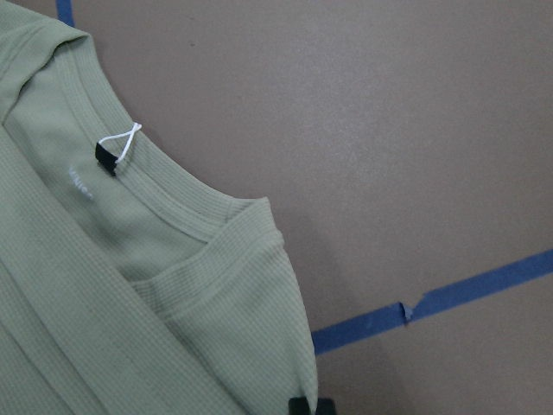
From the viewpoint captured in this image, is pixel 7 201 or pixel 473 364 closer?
pixel 473 364

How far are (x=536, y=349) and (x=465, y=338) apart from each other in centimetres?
2.9

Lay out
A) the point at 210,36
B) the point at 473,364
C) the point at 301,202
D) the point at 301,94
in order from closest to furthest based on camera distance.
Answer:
the point at 473,364 → the point at 301,202 → the point at 301,94 → the point at 210,36

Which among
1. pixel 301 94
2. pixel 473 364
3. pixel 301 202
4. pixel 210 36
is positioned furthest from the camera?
pixel 210 36

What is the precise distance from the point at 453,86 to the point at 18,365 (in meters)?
0.257

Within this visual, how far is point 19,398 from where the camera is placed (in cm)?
17.5

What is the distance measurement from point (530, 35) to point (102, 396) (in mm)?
289

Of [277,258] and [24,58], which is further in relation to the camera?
[24,58]

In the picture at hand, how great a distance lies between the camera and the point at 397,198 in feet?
0.644

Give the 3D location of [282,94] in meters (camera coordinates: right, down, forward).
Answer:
(0.003, -0.063, 0.225)

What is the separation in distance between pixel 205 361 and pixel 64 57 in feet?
0.670

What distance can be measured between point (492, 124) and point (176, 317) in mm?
185

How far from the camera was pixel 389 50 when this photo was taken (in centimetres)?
23.0

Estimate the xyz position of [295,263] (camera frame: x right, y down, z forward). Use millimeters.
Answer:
(9, 27, 189)

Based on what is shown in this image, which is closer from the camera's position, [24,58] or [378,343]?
[378,343]

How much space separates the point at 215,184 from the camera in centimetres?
20.8

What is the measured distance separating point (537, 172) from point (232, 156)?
0.154m

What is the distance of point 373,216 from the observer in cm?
19.4

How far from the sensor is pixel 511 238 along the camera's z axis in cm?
18.4

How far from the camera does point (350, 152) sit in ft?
0.683

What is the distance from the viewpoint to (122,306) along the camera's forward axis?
183 mm

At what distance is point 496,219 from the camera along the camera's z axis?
0.615 feet

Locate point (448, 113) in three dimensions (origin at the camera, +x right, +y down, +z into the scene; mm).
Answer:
(91, -49, 212)
